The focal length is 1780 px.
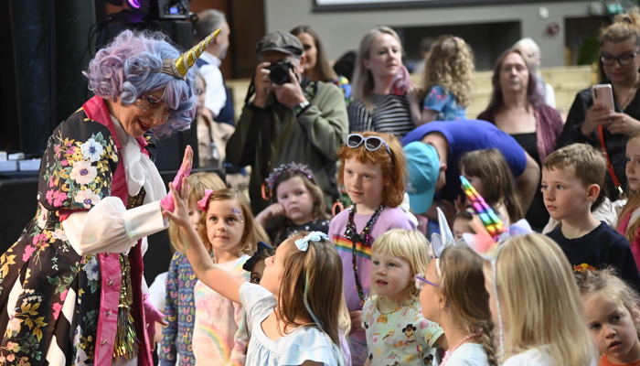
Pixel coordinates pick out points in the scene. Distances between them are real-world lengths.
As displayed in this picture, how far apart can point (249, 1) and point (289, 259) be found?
16.4 metres

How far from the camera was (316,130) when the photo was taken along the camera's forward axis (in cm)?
850

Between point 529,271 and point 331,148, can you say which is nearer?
point 529,271

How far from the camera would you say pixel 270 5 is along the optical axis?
2064 centimetres

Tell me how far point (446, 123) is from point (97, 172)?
376 cm

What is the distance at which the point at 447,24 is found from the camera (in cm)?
2216

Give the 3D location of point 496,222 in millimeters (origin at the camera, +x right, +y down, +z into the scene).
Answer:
(426, 96, 4293)

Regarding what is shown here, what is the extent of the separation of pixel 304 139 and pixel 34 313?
3.72 m

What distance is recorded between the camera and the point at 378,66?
9.47 metres

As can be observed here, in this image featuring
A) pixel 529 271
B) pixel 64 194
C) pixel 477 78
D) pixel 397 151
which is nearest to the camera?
pixel 529 271

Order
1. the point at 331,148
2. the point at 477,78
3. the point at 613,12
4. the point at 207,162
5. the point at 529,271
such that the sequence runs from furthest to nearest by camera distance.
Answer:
the point at 613,12, the point at 477,78, the point at 207,162, the point at 331,148, the point at 529,271

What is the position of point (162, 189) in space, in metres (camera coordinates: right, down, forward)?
(-0.51, 0.02, 5.73)

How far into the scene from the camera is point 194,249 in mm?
5535

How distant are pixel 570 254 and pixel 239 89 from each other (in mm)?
9905

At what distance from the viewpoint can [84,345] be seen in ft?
17.0

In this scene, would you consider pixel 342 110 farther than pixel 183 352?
Yes

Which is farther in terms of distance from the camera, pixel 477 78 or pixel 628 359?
pixel 477 78

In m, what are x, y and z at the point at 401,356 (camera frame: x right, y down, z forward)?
(0.28, 0.58, 6.02)

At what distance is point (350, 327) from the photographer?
20.7ft

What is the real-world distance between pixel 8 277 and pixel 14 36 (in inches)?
186

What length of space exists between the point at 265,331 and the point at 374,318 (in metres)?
0.89

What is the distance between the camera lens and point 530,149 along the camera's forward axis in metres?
9.11

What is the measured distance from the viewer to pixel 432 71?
31.4 ft
